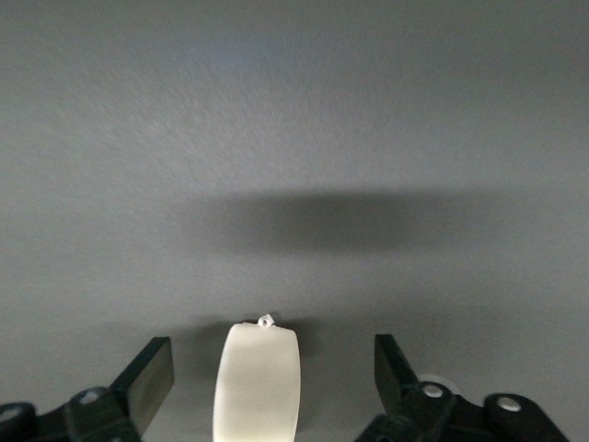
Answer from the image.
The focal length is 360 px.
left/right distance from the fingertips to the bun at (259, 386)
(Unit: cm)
0.6 to the left

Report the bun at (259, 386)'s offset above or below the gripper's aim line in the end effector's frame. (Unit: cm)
0.5 down

